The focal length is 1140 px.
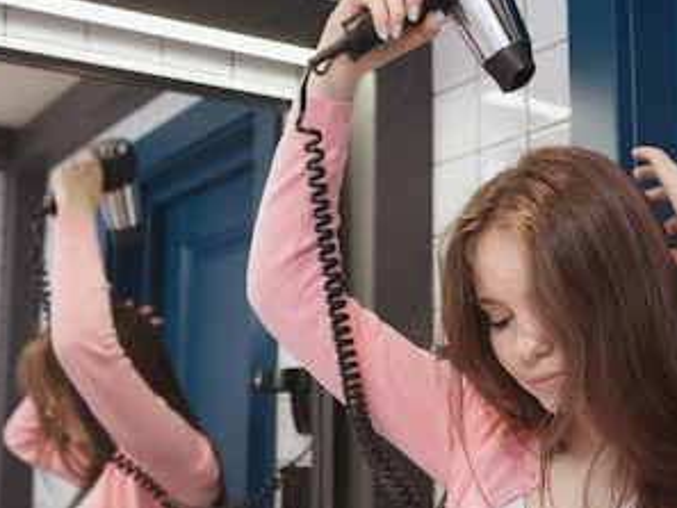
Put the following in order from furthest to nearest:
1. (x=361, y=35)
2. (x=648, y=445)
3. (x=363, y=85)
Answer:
(x=363, y=85) → (x=361, y=35) → (x=648, y=445)

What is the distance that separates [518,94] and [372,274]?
1.17ft

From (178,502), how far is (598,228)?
86cm

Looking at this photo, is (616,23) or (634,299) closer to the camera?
(634,299)

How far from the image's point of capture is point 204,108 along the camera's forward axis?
179 centimetres

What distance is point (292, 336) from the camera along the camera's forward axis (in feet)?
4.62

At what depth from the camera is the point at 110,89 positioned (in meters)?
1.72

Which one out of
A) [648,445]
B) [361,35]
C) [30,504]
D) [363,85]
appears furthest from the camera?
[363,85]

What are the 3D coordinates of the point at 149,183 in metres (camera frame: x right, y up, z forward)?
(-0.28, 0.10, 1.74)

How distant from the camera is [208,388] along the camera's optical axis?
68.9 inches

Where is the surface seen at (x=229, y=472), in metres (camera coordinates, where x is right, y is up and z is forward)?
(-0.17, -0.33, 1.74)

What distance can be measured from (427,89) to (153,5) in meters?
0.47

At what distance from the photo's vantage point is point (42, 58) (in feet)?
5.48

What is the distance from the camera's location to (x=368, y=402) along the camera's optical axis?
4.64 feet

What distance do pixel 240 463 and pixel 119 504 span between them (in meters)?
0.19

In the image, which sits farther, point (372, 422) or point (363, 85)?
point (363, 85)

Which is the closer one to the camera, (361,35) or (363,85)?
(361,35)

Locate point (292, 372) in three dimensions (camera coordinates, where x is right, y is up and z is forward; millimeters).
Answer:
(-70, -185, 1775)

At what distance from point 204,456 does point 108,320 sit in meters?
0.25

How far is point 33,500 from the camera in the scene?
1.60 m

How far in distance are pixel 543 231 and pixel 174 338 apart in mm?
757

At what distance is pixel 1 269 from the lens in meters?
1.63

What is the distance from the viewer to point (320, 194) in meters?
1.37
